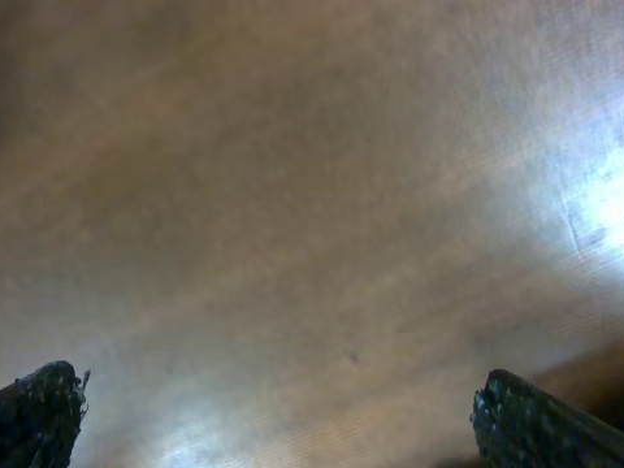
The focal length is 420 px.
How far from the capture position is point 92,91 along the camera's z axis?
0.193 metres

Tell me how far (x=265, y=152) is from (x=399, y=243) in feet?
0.251

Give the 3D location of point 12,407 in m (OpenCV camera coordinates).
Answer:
(-0.052, 0.030, 0.069)

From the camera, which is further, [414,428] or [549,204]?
[414,428]

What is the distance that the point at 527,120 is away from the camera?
19.0 centimetres

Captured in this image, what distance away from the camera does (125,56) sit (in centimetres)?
18.9

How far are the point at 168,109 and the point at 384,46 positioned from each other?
0.102 m

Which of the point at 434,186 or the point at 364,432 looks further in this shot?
the point at 364,432

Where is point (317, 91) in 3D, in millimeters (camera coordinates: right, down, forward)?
(2, -64, 190)

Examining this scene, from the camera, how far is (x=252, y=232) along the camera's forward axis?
206mm

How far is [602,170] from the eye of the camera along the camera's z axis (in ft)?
0.636

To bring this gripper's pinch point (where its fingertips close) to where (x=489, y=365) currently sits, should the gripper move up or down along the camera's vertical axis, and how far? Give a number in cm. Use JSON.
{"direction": "down", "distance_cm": 3.1}

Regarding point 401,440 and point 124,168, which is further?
point 401,440

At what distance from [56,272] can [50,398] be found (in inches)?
6.28

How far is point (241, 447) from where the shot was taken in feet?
0.766

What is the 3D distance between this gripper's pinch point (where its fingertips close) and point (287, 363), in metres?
0.130

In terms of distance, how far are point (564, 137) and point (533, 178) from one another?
0.070 ft

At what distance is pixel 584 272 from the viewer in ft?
0.670

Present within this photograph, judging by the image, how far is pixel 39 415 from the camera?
7.6cm

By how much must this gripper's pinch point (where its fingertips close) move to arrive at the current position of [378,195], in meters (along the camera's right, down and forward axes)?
(0.037, -0.052, 0.105)

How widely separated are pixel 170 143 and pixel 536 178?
16.9cm

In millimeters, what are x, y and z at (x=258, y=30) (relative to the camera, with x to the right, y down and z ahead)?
(-24, -90, 185)

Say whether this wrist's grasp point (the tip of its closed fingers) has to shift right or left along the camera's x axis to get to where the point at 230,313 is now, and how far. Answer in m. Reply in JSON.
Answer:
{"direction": "left", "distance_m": 0.035}

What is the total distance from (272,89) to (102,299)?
0.140 metres

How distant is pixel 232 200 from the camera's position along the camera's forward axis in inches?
7.97
